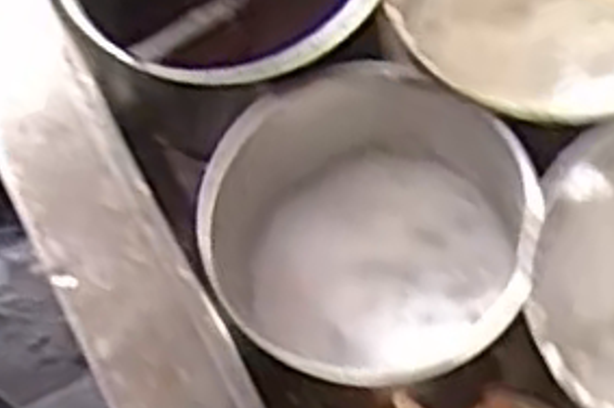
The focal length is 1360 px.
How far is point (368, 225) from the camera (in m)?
0.697
